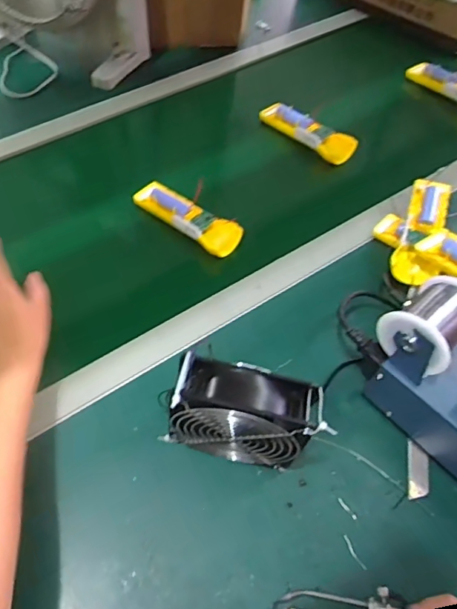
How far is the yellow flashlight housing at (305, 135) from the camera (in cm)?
76.4
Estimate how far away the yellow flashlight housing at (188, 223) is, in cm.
65.3
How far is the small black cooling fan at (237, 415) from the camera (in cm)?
43.3
